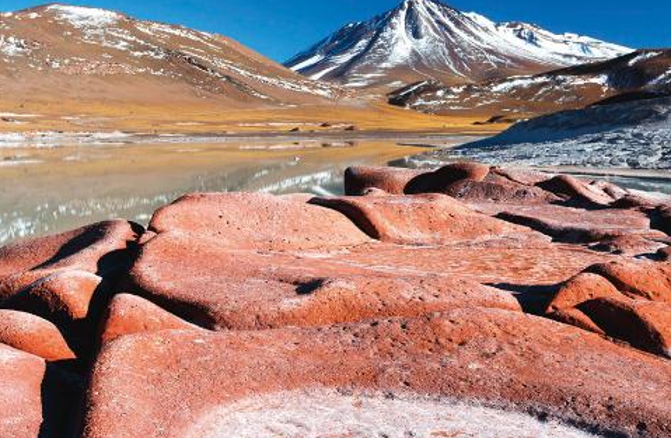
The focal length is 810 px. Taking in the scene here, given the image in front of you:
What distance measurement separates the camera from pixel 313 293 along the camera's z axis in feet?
20.2

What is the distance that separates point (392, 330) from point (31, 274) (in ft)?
11.8

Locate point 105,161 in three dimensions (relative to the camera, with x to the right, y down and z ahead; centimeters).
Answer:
(-921, -230, 3220)

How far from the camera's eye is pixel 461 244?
1012cm

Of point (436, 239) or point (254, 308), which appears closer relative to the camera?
point (254, 308)

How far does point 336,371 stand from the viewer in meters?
5.16

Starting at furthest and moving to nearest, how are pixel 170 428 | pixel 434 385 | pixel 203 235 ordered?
pixel 203 235, pixel 434 385, pixel 170 428

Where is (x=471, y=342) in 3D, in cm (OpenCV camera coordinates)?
(91, 83, 553)

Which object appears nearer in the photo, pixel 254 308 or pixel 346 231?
pixel 254 308

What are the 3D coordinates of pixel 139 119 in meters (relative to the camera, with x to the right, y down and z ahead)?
(-18.37, -9.28, 75.73)

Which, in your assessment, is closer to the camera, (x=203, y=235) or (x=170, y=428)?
(x=170, y=428)

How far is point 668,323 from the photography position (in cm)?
610

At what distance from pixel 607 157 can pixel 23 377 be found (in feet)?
93.2

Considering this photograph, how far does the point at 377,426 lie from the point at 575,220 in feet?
28.2

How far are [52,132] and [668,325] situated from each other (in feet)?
175

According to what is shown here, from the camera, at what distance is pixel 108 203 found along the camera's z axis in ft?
58.9

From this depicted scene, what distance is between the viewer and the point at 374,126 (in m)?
80.6

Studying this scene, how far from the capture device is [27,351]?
5.44 m

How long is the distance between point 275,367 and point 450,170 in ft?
39.2

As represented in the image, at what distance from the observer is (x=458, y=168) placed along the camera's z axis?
1649 centimetres

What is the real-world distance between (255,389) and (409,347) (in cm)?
116

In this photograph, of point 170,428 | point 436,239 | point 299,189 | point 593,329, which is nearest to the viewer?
point 170,428

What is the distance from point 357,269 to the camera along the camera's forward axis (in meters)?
7.73
